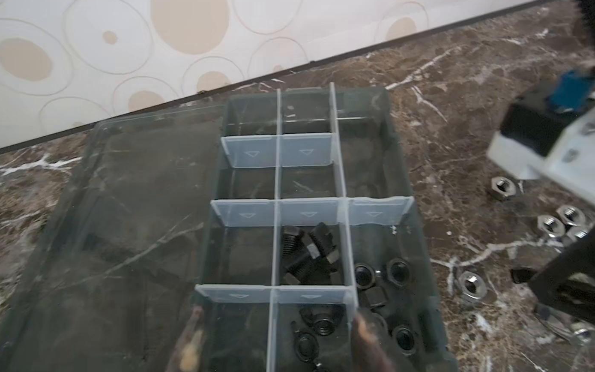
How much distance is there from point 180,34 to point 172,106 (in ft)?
0.37

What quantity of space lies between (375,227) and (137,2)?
1.269 ft

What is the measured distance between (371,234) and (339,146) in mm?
91

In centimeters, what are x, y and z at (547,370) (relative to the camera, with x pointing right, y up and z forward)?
(19.6, -13.5, 25.6)

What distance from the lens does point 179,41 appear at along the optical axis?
0.39m

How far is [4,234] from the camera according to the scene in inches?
12.94

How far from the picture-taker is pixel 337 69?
0.44m

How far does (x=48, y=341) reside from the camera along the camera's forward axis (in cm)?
27.2

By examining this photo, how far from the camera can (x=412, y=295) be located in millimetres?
271

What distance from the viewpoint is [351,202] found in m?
0.27

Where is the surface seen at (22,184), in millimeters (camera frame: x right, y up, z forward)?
(-372, 2, 363)

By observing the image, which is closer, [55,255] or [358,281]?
[358,281]

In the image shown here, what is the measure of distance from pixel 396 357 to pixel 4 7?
1.596ft

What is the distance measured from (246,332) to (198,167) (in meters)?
0.19

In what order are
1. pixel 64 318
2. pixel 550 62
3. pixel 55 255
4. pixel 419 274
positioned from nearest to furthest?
1. pixel 419 274
2. pixel 64 318
3. pixel 55 255
4. pixel 550 62

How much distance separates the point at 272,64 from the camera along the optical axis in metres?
0.47

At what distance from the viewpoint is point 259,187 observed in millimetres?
342

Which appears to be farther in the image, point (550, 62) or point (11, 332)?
point (550, 62)

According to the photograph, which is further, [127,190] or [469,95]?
[469,95]

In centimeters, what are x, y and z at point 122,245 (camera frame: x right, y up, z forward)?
(-19.7, -6.2, 31.6)

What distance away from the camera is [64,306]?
0.29m

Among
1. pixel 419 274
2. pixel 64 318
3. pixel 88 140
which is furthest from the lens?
pixel 88 140

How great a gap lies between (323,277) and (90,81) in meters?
0.41
